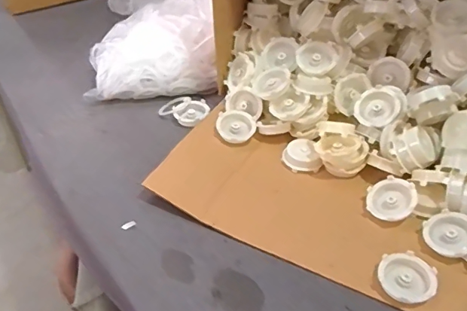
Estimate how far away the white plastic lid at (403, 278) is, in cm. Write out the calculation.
Edges: (377, 278), (437, 278)
True size ≈ 6.5 cm
Size in pixels = 437 − 377 = 60 px
Focal length ≈ 450 px
Distance from the camera = focal length × true size ÷ size in pixels = 450 × 6.5 ÷ 60 = 48.8 cm
